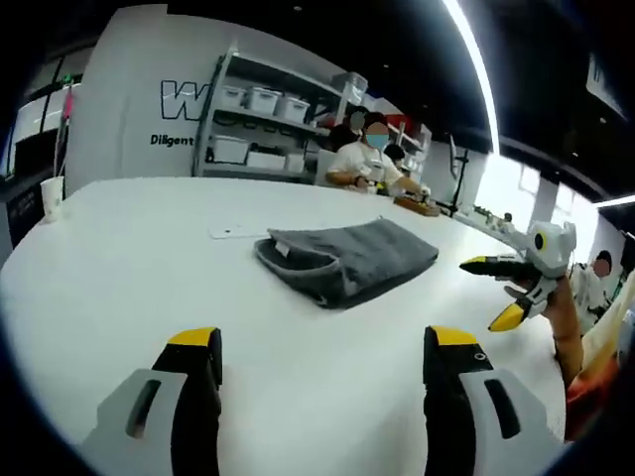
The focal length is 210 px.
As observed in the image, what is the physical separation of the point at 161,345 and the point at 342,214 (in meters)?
0.582

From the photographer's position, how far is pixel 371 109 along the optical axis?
108.78 inches

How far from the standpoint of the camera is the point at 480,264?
269 mm

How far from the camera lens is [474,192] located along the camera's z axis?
4.332m

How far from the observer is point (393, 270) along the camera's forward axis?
280 mm

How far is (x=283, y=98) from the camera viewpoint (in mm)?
1877

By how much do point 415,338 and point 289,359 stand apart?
0.133 metres

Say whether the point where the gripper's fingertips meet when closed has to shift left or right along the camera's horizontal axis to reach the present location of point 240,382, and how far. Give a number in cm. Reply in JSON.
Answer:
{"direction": "left", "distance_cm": 5.3}

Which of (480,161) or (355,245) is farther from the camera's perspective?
(480,161)

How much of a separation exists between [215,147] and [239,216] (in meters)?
1.868

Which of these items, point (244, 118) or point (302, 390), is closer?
point (302, 390)

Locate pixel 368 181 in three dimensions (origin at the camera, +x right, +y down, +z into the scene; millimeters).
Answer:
(338, -408, 1467)

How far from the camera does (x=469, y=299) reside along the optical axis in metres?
0.290

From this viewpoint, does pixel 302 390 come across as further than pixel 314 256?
No

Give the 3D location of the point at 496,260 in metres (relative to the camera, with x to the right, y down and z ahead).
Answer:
(0.284, 0.036, 0.254)

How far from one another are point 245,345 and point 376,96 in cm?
461.2

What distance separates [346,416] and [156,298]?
191mm

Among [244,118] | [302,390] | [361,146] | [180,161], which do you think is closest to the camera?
[302,390]

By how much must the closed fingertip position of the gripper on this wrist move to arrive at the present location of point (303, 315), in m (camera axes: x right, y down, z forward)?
(-0.016, 0.025, 0.070)

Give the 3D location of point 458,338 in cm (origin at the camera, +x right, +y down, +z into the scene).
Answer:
(7.3, 5.4, 8.6)

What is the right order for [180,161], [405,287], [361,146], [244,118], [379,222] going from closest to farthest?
1. [405,287]
2. [379,222]
3. [361,146]
4. [180,161]
5. [244,118]

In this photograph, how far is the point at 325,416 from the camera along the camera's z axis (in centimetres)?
10.0

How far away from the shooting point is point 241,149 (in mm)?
2003

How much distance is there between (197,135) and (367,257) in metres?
2.499

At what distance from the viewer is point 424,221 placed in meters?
0.972

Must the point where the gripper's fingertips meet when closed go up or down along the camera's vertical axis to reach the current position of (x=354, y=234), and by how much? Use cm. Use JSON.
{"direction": "up", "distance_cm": 5.7}

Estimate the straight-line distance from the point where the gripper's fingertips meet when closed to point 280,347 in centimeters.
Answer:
5.6
